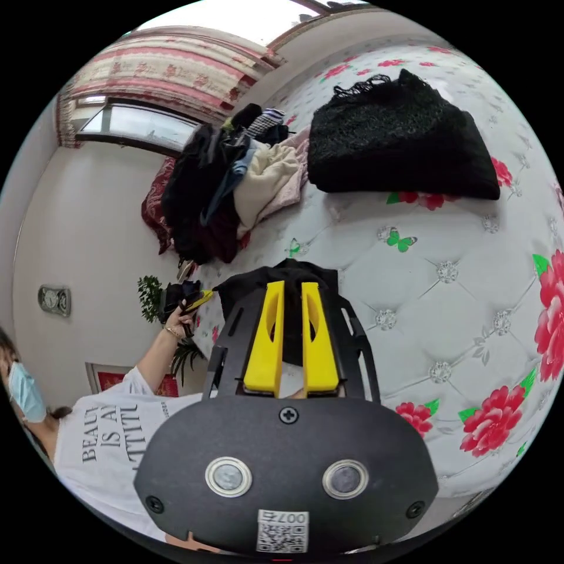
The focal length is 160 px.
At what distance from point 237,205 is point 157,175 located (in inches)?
68.23

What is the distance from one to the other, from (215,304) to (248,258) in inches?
14.44

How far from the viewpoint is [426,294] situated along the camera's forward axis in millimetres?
208

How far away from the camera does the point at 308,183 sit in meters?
0.45

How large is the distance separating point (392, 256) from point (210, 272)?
1006mm

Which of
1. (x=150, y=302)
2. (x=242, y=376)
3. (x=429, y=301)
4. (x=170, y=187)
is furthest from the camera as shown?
(x=150, y=302)

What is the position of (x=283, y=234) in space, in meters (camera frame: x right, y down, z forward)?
(0.001, -0.168, 0.505)

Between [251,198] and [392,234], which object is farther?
[251,198]

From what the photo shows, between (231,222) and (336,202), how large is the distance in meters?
0.43

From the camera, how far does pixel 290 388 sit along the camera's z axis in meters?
0.37

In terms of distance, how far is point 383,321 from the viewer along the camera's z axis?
0.26m

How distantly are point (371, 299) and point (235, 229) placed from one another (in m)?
0.60

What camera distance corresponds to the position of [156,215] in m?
1.32

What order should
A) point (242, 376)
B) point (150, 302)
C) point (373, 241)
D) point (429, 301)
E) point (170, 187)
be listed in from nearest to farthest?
point (242, 376) → point (429, 301) → point (373, 241) → point (170, 187) → point (150, 302)

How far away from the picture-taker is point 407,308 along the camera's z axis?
0.23 meters

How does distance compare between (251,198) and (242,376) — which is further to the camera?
(251,198)

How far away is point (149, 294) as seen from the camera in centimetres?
126.3

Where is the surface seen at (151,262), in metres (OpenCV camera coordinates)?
(-1.595, -0.308, 1.606)

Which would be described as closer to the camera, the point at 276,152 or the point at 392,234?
the point at 392,234

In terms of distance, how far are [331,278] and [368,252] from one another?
0.310 feet

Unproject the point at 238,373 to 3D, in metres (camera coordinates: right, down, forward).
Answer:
(-0.019, 0.037, 0.063)

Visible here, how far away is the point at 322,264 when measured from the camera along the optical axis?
1.239 feet

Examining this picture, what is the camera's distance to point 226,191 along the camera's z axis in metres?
0.47
